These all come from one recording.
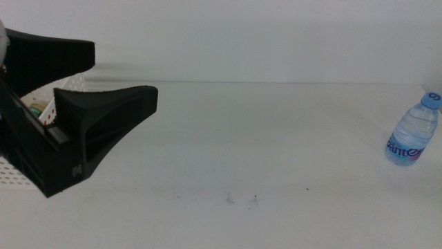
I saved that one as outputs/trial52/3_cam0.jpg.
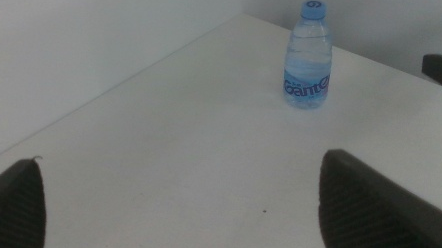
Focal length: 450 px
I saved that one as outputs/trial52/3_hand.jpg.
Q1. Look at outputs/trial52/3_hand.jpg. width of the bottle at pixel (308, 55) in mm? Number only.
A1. 60

